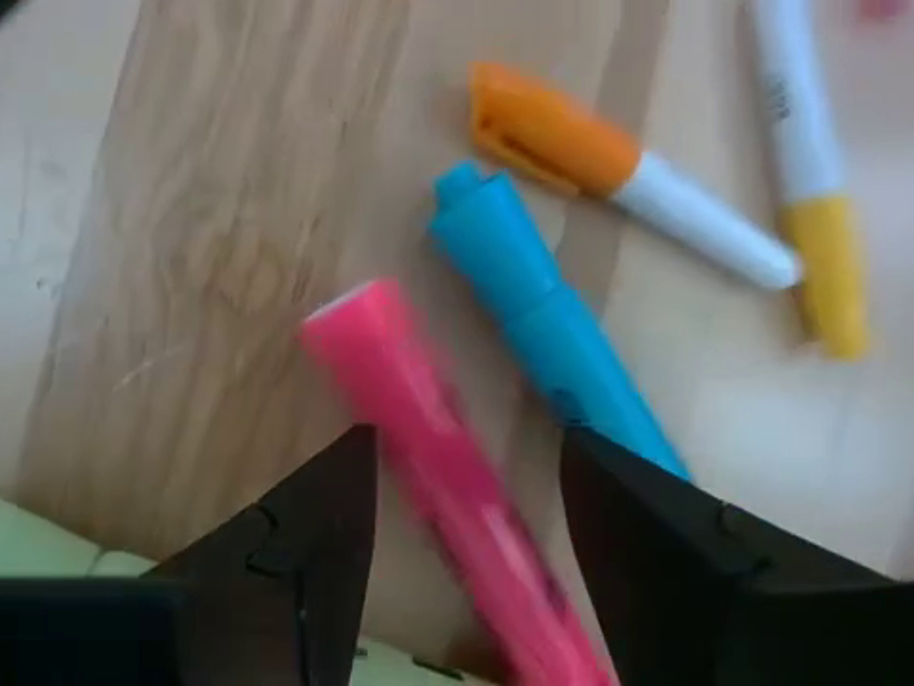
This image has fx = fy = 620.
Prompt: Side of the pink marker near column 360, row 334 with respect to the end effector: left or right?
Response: Looks like left.

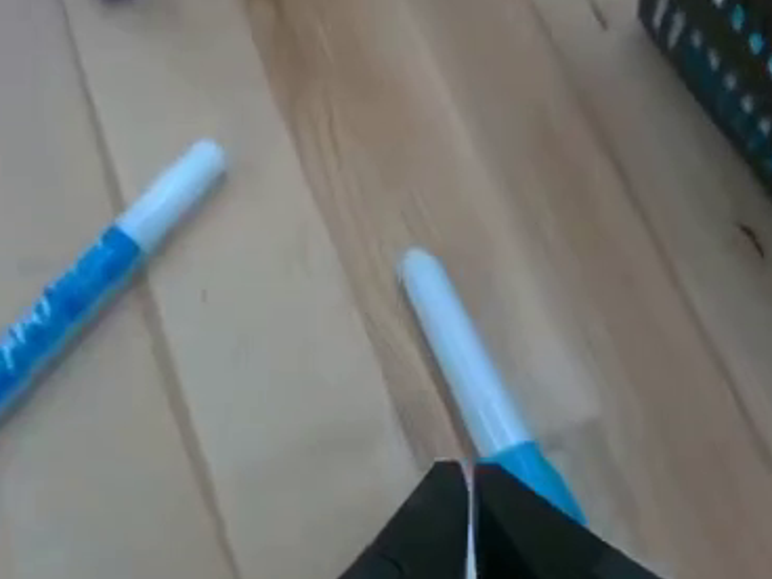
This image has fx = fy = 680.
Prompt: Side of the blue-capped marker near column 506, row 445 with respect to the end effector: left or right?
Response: Looks like right.

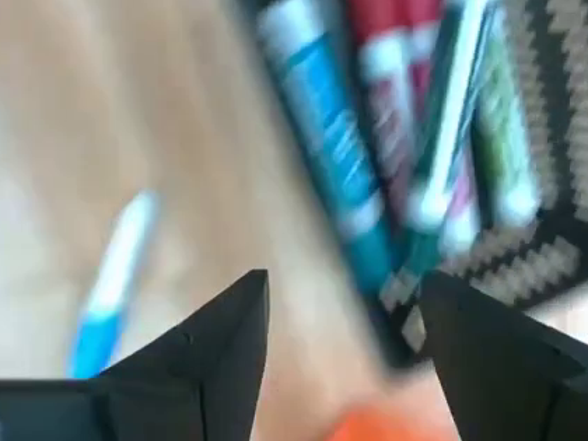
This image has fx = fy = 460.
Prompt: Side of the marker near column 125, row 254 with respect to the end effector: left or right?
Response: Looks like left.

